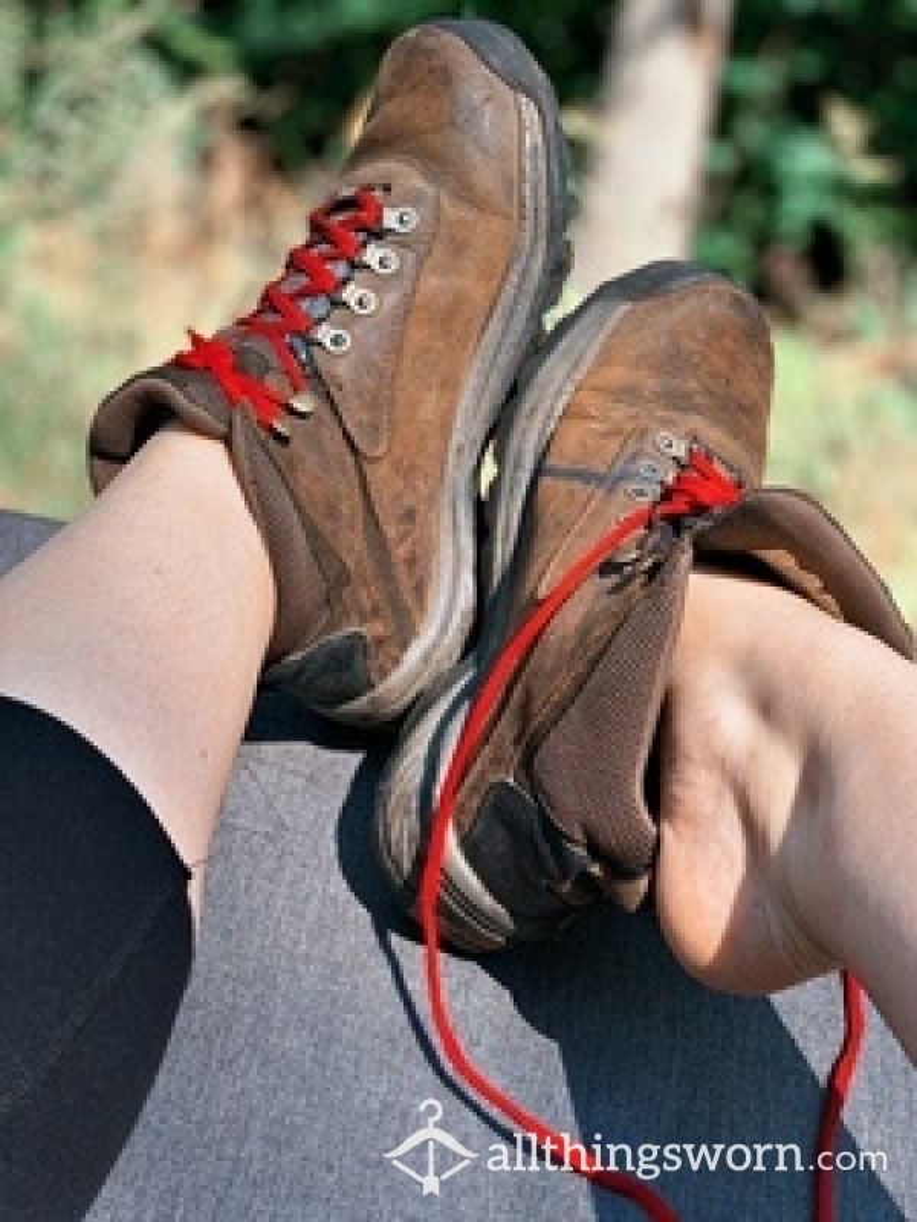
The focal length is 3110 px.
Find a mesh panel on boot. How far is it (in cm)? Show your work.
Location: (618, 737)
Opposite edges: (609, 889), (682, 544)
Apparent size = √((682 - 609)² + (889 - 544)²) = 353 px
Physical size ≈ 11.8 cm
Distance from the camera = focal length · physical size / apparent size = 3110 · 11.8 / 353 = 104.0 cm
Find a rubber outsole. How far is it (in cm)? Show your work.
Location: (488, 375)
Opposite edges: (396, 717), (543, 75)
Apparent size = √((543 - 396)² + (717 - 75)²) = 659 px
Physical size ≈ 25.6 cm
Distance from the camera = focal length · physical size / apparent size = 3110 · 25.6 / 659 = 120.8 cm
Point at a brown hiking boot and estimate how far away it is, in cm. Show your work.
Location: (382, 368)
Opposite edges: (297, 692), (480, 26)
Apparent size = √((480 - 297)² + (692 - 26)²) = 691 px
Physical size ≈ 26.1 cm
Distance from the camera = focal length · physical size / apparent size = 3110 · 26.1 / 691 = 117.5 cm
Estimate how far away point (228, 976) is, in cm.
108.4
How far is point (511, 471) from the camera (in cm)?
116.4
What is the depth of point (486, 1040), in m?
1.08
